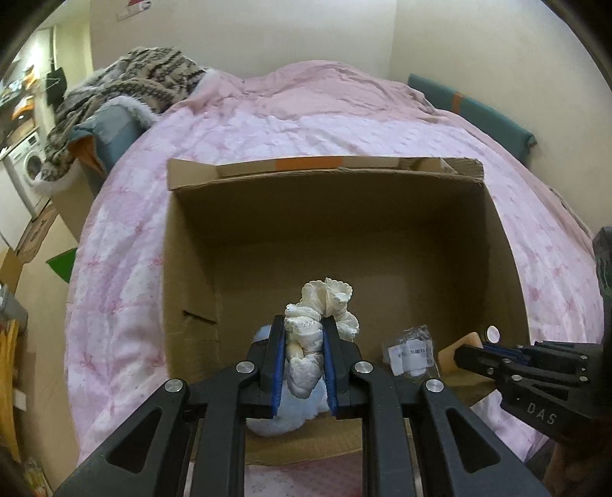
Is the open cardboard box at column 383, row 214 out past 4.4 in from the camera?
Yep.

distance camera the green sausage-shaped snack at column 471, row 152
I can't answer that: there isn't a green sausage-shaped snack in the photo.

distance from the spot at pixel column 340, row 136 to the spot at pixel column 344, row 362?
Looks like 23.4 in.

